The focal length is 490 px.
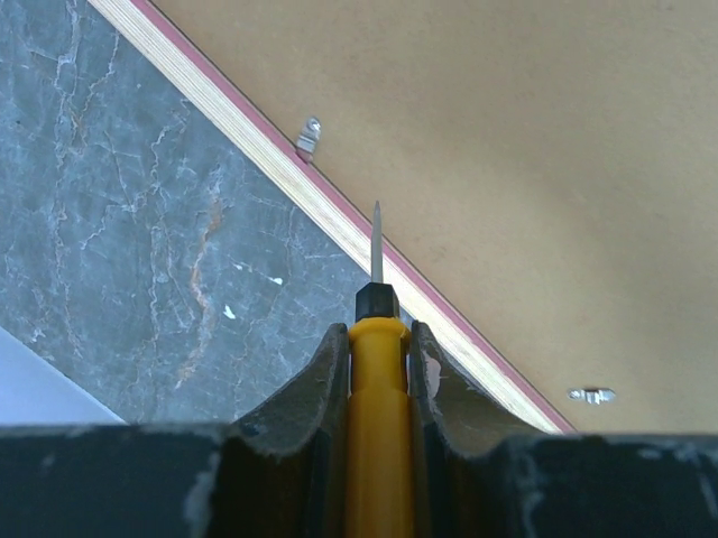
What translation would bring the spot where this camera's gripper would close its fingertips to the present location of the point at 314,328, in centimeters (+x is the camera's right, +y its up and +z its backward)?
(-3.4, -1.8, -15.0)

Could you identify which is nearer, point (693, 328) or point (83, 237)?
point (693, 328)

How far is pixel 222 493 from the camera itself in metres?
0.03

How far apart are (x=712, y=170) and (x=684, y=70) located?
0.04 meters

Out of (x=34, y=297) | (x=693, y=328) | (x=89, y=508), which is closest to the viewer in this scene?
(x=89, y=508)

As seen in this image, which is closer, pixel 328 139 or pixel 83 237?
pixel 328 139

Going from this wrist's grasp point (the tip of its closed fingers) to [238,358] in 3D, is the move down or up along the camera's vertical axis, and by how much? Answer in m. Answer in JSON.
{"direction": "down", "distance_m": 0.041}

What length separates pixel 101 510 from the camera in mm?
31

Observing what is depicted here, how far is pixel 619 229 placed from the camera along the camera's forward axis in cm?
20.4

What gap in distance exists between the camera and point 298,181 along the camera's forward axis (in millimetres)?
226

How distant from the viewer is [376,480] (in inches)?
3.62

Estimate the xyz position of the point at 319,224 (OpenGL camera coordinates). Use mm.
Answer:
(-19, 22, -240)

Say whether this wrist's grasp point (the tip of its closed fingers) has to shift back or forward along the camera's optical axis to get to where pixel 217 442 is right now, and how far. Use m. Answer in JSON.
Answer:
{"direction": "back", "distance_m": 0.115}

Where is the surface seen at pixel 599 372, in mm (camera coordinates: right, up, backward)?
(126, -54, -245)

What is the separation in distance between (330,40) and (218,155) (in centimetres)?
8.8

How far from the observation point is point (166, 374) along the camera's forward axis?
0.37 meters

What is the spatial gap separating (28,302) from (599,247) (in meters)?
0.38

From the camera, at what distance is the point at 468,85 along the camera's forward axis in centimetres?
19.3

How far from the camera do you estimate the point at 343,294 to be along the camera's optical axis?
0.28 metres

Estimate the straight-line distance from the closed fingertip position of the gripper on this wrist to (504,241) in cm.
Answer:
10.2

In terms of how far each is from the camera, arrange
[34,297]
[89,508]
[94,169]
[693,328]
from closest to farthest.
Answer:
[89,508]
[693,328]
[94,169]
[34,297]

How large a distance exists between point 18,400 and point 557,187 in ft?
1.54

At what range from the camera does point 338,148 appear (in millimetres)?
224

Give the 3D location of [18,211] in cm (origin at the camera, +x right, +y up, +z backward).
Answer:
(-21.5, 3.7, -31.8)

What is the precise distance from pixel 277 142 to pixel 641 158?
6.09 inches

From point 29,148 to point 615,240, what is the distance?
318 mm

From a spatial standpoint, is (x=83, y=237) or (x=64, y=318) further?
(x=64, y=318)
